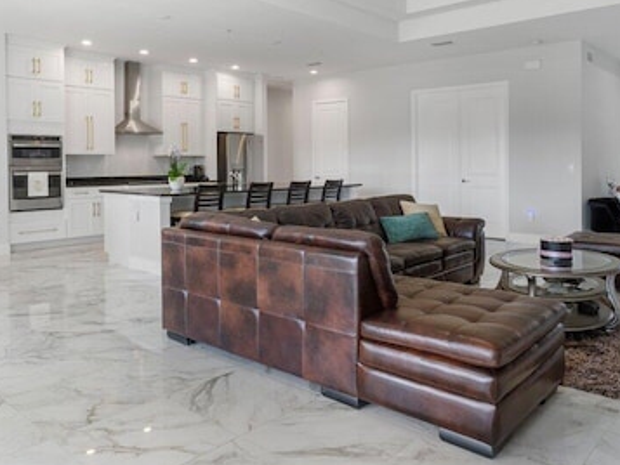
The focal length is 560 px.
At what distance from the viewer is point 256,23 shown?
235 inches

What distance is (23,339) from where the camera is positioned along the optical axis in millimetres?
3574

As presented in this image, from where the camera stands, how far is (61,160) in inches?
283

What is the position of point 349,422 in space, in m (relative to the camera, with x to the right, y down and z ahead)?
(0.17, 0.82, 2.57)

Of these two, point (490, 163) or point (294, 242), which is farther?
point (490, 163)

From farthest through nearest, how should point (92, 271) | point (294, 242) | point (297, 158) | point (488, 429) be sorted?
point (297, 158) → point (92, 271) → point (294, 242) → point (488, 429)

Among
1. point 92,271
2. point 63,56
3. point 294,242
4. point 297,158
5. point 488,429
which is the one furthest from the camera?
point 297,158

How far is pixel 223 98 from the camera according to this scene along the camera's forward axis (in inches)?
361

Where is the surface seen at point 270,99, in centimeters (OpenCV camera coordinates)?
(-88, -288, 1187)

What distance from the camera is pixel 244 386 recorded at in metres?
2.94

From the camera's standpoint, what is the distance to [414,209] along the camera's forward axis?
17.6 feet

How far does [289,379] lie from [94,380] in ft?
3.35

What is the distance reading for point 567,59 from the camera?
24.1ft

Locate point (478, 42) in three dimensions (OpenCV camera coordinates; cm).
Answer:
(216, -247, 722)

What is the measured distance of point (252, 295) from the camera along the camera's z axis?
9.87ft

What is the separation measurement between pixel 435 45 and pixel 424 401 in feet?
19.7

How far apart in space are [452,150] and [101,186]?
203 inches

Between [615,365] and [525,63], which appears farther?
[525,63]

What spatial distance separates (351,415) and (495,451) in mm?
619

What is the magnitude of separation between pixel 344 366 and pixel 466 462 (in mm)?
635

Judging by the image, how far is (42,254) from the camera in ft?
22.5

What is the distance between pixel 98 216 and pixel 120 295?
3318 millimetres
